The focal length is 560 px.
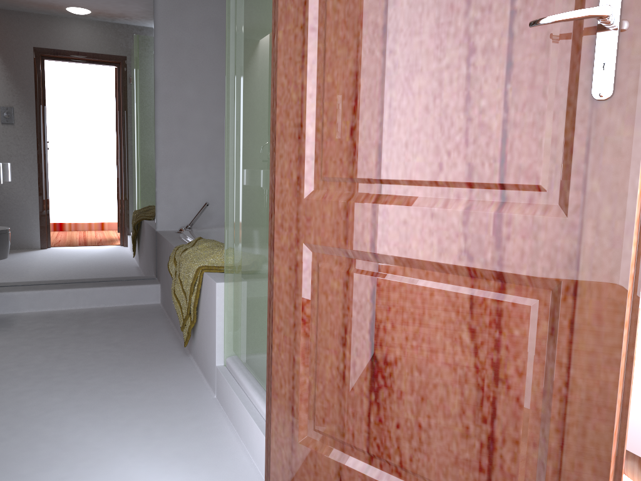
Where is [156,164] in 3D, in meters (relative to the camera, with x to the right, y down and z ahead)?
(-1.08, -0.50, 3.65)

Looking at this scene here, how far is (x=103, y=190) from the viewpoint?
3.52 meters

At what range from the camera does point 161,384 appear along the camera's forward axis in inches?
89.2

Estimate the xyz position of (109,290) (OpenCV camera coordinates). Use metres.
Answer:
(-1.32, 0.31, 3.46)

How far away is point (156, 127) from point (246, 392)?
7.55ft

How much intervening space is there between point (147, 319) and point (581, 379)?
9.17ft

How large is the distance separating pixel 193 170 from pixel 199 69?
2.19ft

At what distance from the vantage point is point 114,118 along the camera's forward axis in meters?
3.50

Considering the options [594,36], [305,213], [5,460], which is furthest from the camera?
[5,460]

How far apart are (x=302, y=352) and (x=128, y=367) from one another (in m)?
1.55

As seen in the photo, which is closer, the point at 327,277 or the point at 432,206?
the point at 432,206

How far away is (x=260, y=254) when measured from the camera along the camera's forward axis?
5.81 feet

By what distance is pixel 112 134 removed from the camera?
350cm

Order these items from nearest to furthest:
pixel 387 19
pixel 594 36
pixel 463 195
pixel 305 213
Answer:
pixel 594 36 < pixel 463 195 < pixel 387 19 < pixel 305 213

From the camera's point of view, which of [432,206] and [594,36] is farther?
[432,206]

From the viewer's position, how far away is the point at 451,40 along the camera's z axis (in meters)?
0.88

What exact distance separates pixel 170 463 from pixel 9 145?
8.09ft

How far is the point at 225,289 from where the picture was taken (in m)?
2.09

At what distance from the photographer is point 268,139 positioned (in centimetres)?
167

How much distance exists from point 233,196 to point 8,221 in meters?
2.01

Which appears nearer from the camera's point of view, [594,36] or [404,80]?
[594,36]

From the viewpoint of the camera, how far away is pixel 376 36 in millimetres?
971

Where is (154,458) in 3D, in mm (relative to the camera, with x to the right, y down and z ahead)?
(-505, 663, 1692)
